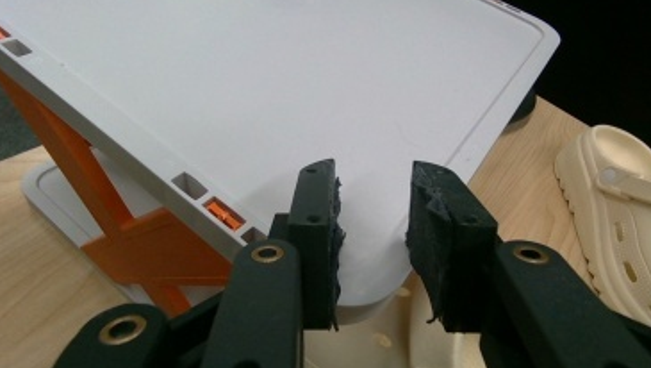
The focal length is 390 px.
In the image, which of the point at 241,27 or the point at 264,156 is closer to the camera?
the point at 264,156

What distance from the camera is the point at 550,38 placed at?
0.232 metres

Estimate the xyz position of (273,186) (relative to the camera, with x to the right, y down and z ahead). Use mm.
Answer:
(-15, 1, 111)

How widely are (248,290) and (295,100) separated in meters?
0.103

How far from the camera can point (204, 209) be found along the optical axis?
0.099 meters

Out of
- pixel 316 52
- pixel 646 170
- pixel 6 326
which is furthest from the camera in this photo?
pixel 646 170

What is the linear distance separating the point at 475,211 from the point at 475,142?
0.250 ft

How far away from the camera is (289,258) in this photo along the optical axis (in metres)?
0.069

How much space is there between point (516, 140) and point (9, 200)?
485 millimetres

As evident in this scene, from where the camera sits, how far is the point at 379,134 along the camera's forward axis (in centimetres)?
14.7

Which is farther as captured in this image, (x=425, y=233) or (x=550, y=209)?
(x=550, y=209)

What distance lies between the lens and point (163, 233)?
0.144 metres

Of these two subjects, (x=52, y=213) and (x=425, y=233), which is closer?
(x=425, y=233)

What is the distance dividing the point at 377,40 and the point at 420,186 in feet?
0.405

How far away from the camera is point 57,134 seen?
0.473ft

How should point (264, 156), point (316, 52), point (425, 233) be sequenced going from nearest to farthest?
point (425, 233) < point (264, 156) < point (316, 52)

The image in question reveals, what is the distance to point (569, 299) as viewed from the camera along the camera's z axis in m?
0.059

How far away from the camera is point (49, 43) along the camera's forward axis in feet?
0.478

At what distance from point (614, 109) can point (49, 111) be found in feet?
2.710

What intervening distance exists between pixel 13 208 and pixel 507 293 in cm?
33.2

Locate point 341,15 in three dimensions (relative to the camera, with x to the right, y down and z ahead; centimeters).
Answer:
(0.8, -8.8, 20.3)

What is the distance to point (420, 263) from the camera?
0.310 ft

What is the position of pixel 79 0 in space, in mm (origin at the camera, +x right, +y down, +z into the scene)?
(-104, -77, 166)
